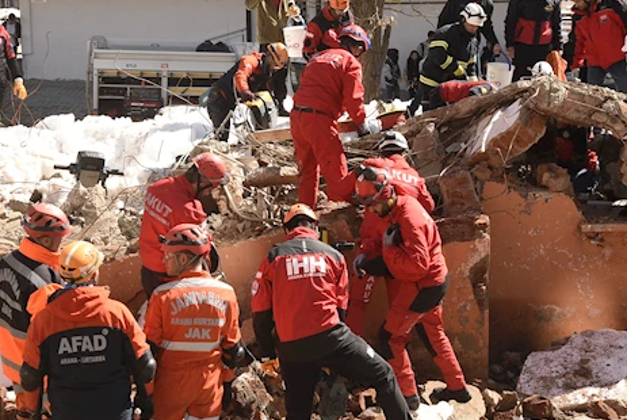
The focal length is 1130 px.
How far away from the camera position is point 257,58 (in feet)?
39.2

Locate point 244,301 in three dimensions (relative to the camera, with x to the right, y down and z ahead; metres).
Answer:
(-0.52, 0.69, 8.58)

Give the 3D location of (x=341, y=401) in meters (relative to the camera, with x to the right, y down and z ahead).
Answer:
(0.18, 1.19, 7.03)

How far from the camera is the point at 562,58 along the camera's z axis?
38.2 feet

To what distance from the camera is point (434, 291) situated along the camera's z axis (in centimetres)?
751

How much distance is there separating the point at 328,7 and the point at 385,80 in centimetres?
1462

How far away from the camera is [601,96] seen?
8.63 metres

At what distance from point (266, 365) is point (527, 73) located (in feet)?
16.4

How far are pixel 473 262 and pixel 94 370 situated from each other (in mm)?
3639

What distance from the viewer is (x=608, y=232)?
8.78 meters

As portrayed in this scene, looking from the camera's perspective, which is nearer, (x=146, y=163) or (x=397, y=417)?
(x=397, y=417)

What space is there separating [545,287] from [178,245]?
3.93 metres

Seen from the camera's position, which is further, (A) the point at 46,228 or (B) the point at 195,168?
(B) the point at 195,168

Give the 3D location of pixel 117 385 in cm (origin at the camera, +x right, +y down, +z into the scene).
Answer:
(-98, 87, 560)

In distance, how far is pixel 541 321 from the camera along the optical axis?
8.98 meters

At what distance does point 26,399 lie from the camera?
6.03 meters

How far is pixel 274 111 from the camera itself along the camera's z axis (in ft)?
38.8

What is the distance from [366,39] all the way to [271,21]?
11.7 feet

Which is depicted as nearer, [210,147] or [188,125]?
[210,147]

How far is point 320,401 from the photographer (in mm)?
7033

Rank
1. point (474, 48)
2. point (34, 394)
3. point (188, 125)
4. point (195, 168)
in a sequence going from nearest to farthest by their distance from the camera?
point (34, 394) < point (195, 168) < point (474, 48) < point (188, 125)

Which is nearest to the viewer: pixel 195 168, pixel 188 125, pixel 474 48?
pixel 195 168

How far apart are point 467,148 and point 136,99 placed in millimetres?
11462
